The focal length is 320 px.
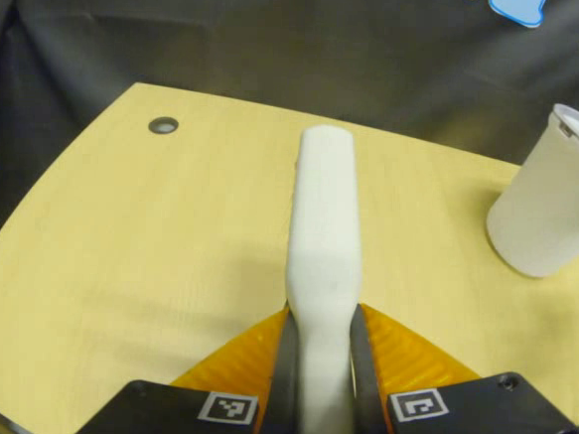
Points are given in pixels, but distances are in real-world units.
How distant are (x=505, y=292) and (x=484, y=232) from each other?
144 mm

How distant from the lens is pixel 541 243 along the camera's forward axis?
0.39 metres

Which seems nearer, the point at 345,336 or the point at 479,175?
the point at 345,336

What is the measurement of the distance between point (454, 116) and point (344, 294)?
28.62 inches

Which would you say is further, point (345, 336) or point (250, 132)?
point (250, 132)

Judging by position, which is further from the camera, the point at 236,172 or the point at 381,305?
the point at 236,172

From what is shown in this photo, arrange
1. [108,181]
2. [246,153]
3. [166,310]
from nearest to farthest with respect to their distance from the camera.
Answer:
1. [166,310]
2. [108,181]
3. [246,153]

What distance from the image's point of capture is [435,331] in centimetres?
36.8

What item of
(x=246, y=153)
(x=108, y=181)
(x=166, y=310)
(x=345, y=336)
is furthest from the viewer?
(x=246, y=153)

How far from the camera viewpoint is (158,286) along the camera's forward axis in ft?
1.14

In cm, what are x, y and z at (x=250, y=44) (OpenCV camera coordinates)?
(-8.8, -39.0, 54.4)

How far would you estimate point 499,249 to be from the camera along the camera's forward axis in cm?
46.9

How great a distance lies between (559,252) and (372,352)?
1.571ft

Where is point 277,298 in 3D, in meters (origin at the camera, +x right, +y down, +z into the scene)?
(-0.016, 0.112, 0.370)

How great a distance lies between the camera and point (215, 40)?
53.6cm

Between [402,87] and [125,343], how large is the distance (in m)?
0.73

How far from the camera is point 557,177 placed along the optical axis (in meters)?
0.33

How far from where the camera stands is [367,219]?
1.593 ft

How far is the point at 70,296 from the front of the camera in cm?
30.2

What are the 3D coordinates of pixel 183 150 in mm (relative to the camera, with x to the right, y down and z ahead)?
(-183, -122, 504)

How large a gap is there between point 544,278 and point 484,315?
0.21 metres

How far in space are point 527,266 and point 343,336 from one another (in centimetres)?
49.3

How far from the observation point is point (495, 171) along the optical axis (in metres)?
0.68
